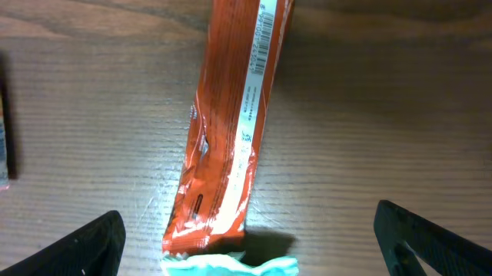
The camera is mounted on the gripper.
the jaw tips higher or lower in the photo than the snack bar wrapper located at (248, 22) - lower
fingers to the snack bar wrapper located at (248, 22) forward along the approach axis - 9 cm
